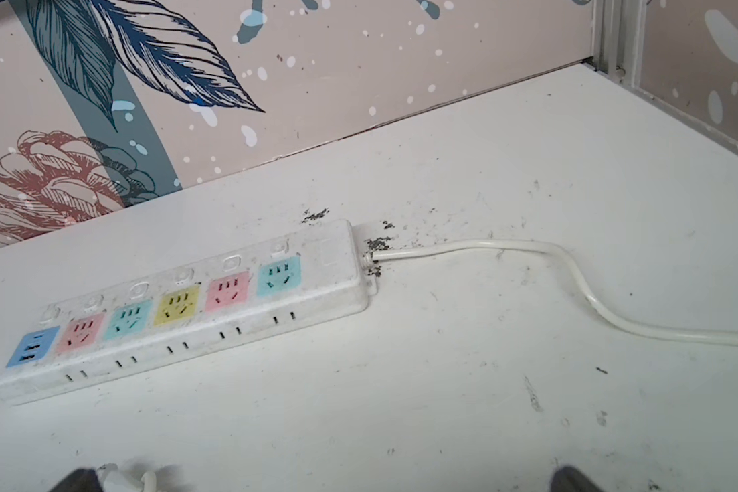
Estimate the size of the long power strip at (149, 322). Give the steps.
Physical size: about 29.0 cm
Opposite edges: (6, 365), (359, 261)
Size in the image = sqrt((359 - 6)^2 + (365 - 261)^2) = 368 px
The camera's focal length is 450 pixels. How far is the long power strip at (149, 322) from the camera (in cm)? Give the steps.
Depth = focal length * physical size / size in the image = 450 * 29.0 / 368 = 35.5 cm
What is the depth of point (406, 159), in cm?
47.6
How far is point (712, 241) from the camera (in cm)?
29.1
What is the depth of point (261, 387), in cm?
30.8
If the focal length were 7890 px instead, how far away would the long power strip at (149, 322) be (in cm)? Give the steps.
Depth = focal length * physical size / size in the image = 7890 * 29.0 / 368 = 621.8 cm
